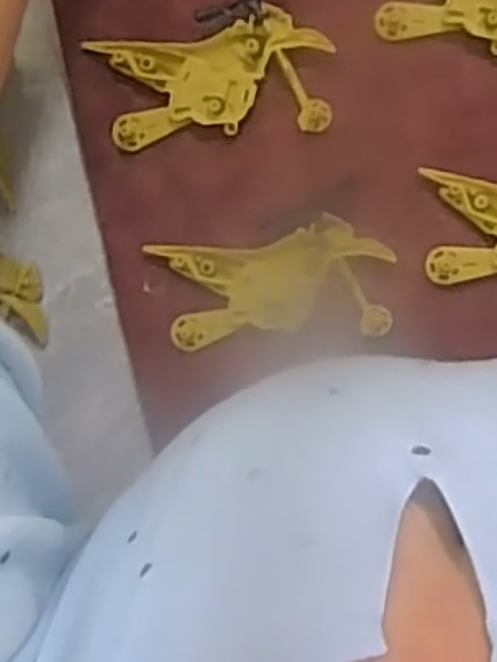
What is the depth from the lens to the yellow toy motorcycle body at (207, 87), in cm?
40.4
